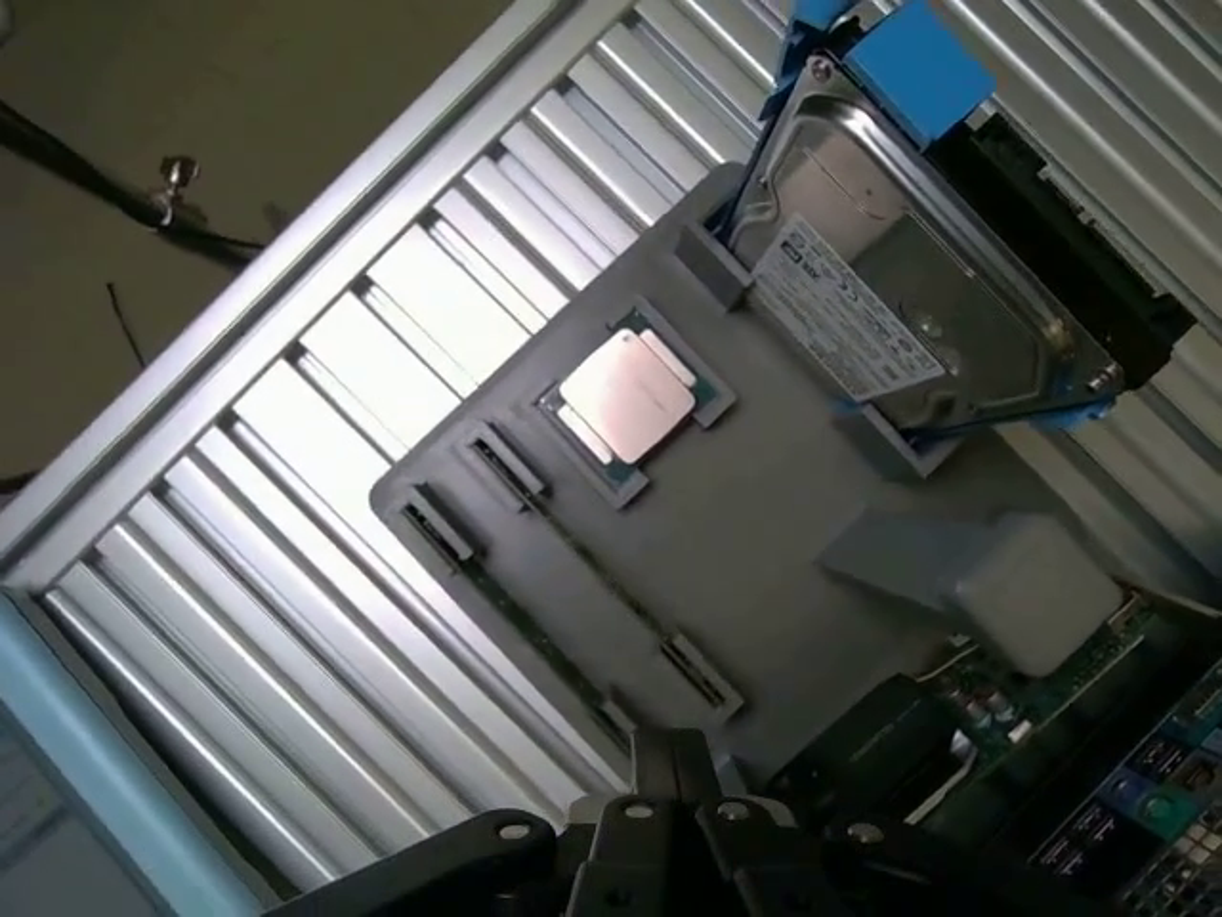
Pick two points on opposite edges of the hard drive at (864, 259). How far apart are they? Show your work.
True size ≈ 9.9 cm
Endpoints: (762, 150), (1013, 417)
Size in pixels = √((1013 − 762)² + (417 − 150)²) = 366 px
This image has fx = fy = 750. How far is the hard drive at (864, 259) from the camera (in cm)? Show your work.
Depth = focal length × true size / size in pixels = 750 × 9.9 / 366 = 20.3 cm
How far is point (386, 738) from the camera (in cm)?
31.1
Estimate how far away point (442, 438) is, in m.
0.306
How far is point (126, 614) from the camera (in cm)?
31.1
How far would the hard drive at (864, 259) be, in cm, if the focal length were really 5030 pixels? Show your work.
Depth = focal length × true size / size in pixels = 5030 × 9.9 / 366 = 136.1 cm
